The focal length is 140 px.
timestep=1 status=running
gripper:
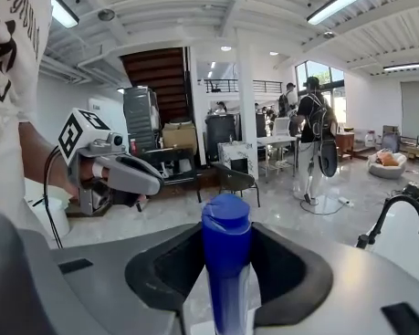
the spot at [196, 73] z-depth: 2.23m
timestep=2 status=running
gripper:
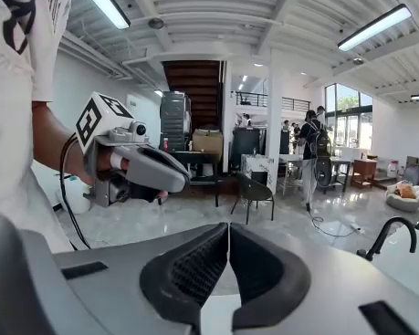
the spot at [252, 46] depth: 1.98m
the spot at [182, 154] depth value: 2.11m
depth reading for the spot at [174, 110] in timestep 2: 2.62m
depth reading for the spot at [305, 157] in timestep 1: 1.54m
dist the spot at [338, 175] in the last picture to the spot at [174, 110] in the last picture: 4.40m
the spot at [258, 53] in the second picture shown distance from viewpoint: 1.97m
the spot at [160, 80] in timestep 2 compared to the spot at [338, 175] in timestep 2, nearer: The spot at [338, 175] in timestep 2
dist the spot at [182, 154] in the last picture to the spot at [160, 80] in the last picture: 3.03m
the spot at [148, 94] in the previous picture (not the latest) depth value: 2.24m
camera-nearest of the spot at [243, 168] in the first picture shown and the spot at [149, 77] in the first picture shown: The spot at [243, 168] in the first picture shown
